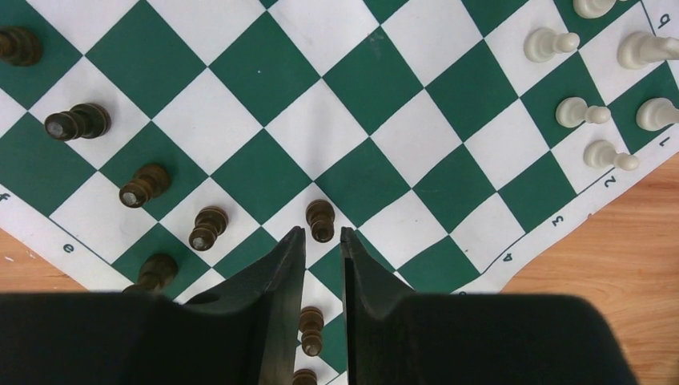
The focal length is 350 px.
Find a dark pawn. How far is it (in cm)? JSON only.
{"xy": [83, 122], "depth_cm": 14.4}
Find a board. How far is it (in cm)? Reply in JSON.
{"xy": [371, 104], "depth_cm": 17.3}
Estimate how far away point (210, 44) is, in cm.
15.6
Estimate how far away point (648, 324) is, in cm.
24.7
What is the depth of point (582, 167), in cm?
19.9
